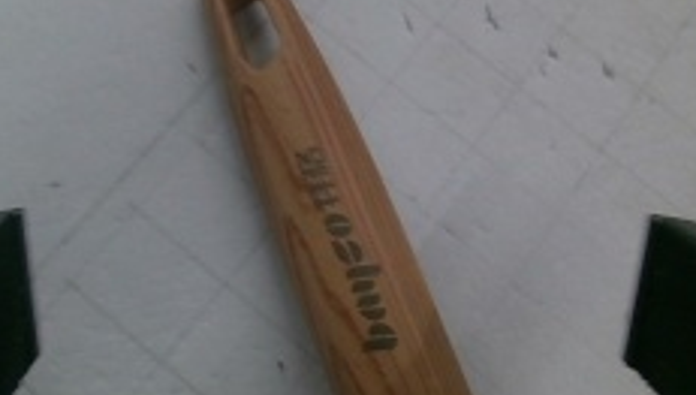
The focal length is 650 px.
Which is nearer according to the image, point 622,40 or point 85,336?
point 85,336

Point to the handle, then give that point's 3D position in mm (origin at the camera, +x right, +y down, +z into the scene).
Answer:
(335, 251), at (-2, 10, 116)

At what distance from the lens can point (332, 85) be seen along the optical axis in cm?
13.0

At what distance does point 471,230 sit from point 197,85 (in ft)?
0.22

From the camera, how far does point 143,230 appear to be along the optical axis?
12.8 cm

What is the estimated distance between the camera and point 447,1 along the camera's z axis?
159mm

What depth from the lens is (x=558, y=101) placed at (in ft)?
0.52

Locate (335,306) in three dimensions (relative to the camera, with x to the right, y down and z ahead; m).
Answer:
(-0.002, 0.019, 0.115)

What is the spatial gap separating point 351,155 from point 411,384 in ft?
0.14

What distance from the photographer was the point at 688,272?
92 mm

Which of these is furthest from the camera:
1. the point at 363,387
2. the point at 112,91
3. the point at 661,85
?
the point at 661,85

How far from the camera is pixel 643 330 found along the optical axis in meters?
0.10

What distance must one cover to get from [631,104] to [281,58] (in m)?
0.09

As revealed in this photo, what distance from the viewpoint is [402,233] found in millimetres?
122

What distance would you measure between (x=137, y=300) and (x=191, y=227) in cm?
1.8

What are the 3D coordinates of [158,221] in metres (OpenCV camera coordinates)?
(-0.039, 0.005, 0.129)

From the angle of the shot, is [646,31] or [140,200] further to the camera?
[646,31]

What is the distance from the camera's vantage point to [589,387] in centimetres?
14.2
